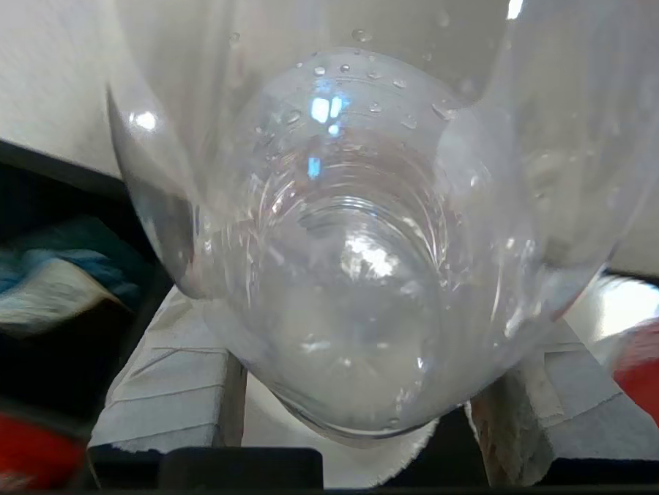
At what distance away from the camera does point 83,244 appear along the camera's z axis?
147 millimetres

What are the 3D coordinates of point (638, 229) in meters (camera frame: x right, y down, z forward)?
(0.142, -0.008, 0.221)

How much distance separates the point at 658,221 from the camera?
0.726ft

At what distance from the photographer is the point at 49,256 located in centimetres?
14.6

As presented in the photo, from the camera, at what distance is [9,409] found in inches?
5.06

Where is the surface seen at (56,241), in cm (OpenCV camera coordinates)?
(-8.7, -0.2, 14.6)

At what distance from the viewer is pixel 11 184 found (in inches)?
5.92

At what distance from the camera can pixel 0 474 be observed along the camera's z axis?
12.3 centimetres

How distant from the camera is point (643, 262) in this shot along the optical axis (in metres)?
0.21

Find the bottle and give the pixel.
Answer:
(351, 275)

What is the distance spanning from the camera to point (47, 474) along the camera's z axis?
0.13 metres
